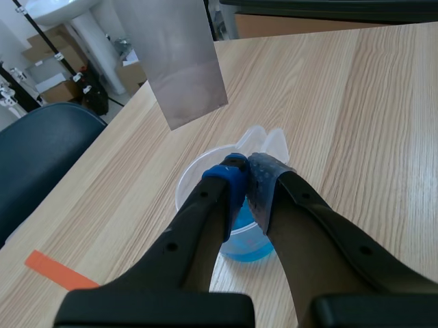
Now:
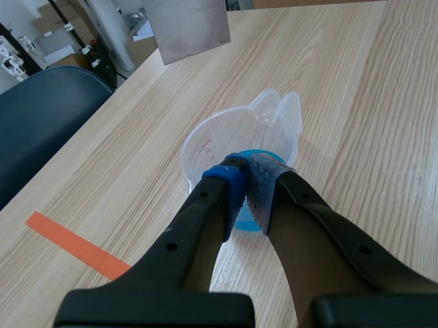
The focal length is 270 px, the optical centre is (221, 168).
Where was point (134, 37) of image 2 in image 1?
[124, 62]
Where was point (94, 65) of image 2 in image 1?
[85, 92]
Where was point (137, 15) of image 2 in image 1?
[125, 41]
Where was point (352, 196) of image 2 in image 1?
hidden
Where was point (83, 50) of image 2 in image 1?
[74, 77]
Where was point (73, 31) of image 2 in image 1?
[64, 60]
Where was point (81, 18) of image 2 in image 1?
[71, 46]
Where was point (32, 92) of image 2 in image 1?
[27, 130]
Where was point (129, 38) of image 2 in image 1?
[118, 63]
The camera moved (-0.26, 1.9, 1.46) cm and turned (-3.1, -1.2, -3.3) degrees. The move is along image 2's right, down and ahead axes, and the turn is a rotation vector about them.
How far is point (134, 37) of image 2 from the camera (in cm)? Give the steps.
Match in image 1: (124, 62)
Lens distortion: small
Corrected for the turn = (124, 62) rotated by (3.1, 1.2, 3.3) degrees = (135, 40)
Disparity in y = 40 - 37 = 3 px, too small to triangulate
Depth by eye ≈ 195.5 cm
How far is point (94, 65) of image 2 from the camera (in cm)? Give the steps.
Match in image 1: (85, 92)
Lens distortion: small
Corrected for the turn = (85, 92) rotated by (3.1, 1.2, 3.3) degrees = (95, 69)
Disparity in y = 69 - 65 = 4 px, too small to triangulate
Depth by eye ≈ 171.8 cm
